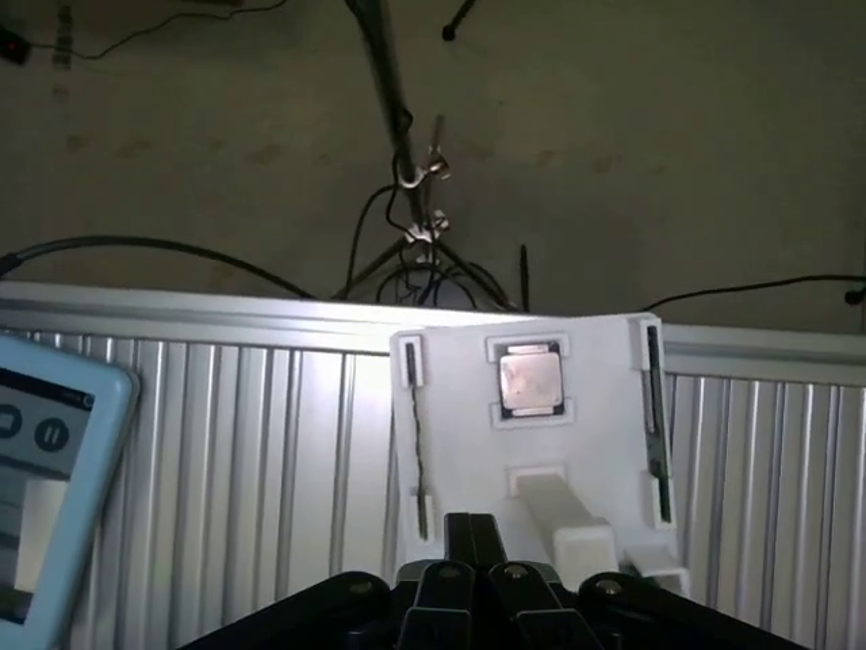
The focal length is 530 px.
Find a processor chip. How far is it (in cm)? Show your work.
Position in the image: (531, 369)
Endpoints: (528, 345), (533, 414)
Size in pixels = √((533 − 528)² + (414 − 345)²) = 69 px
True size ≈ 4.9 cm
Distance = focal length × true size / size in pixels = 530 × 4.9 / 69 = 37.6 cm
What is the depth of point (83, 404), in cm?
36.6
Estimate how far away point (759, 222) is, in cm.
125.5
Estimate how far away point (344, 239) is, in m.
1.253
